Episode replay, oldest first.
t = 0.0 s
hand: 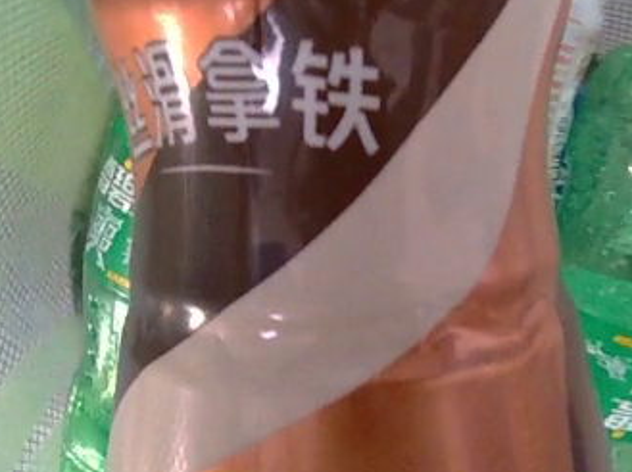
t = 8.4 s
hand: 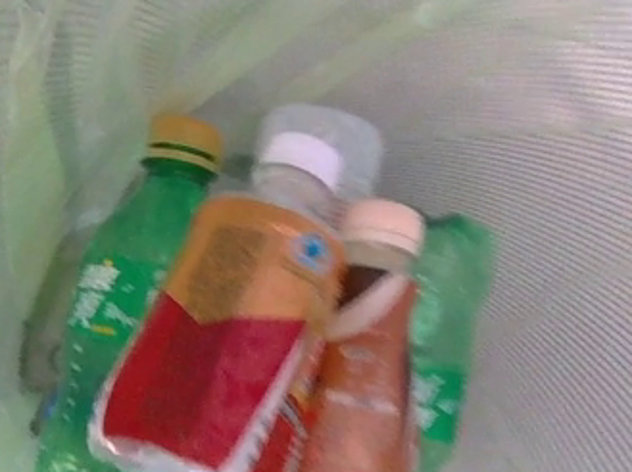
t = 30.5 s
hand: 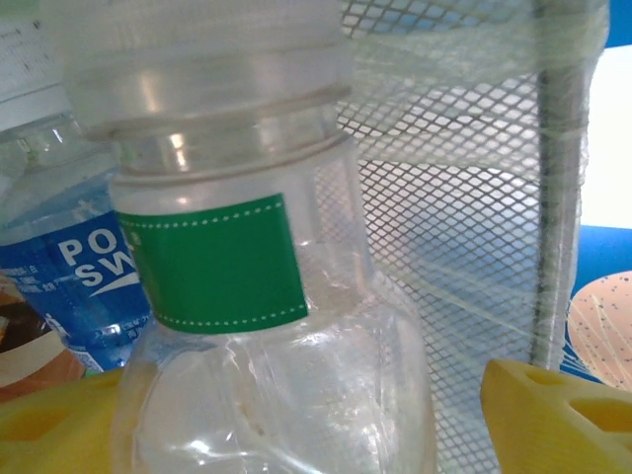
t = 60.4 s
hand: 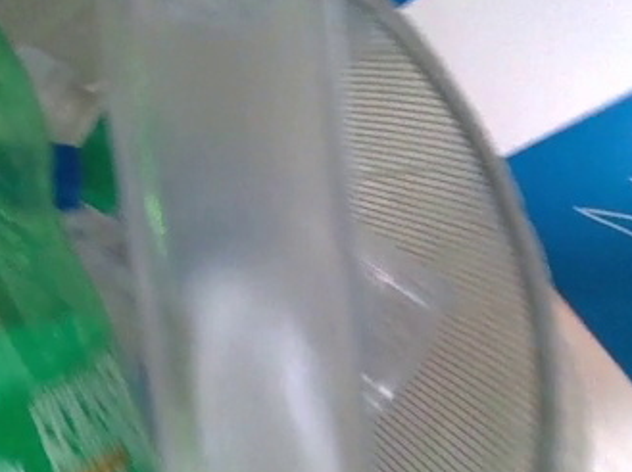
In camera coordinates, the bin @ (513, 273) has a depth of 29.0 centimetres.
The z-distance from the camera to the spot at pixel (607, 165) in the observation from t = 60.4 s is 48.9 centimetres.
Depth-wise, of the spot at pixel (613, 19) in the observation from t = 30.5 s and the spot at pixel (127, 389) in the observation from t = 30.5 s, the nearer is the spot at pixel (127, 389) in the observation from t = 30.5 s.
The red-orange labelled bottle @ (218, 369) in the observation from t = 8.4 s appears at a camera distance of 23.0 centimetres.
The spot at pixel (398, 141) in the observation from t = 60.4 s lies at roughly 30.3 centimetres from the camera.
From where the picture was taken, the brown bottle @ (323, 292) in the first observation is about 6.6 centimetres away.
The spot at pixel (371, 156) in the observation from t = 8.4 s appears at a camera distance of 31.1 centimetres.
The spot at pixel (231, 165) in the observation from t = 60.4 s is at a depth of 18.0 centimetres.
